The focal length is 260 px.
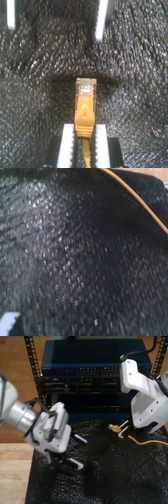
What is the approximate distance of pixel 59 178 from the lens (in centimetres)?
48.6

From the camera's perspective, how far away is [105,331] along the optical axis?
1.102 feet

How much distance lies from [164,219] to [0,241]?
283 mm

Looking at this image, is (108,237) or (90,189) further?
(90,189)

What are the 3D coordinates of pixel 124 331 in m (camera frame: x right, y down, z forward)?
(0.052, 0.102, 0.338)

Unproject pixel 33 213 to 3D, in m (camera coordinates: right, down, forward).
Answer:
(-0.081, -0.063, 0.439)

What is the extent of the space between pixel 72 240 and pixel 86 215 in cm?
5.9

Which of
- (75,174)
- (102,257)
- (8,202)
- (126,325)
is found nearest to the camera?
(126,325)

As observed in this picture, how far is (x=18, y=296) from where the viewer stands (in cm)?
35.3

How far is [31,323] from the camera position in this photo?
0.334m

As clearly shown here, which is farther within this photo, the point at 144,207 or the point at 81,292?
the point at 144,207

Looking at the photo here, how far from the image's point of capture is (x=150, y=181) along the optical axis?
1.744ft

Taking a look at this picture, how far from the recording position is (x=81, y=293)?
1.186 ft

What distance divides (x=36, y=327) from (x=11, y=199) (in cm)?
22.4

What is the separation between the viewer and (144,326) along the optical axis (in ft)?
1.128

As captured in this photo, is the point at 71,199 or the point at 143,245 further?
the point at 71,199

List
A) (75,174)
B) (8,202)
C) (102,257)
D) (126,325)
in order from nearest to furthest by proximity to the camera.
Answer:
1. (126,325)
2. (102,257)
3. (8,202)
4. (75,174)

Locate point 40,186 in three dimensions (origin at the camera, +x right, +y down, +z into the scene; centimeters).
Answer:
(-7.5, -11.4, 47.0)

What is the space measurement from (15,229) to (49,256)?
0.239 ft

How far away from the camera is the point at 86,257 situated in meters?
0.398

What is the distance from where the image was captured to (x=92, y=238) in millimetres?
420

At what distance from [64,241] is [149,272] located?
0.139 metres

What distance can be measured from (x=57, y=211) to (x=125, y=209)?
12.0 cm
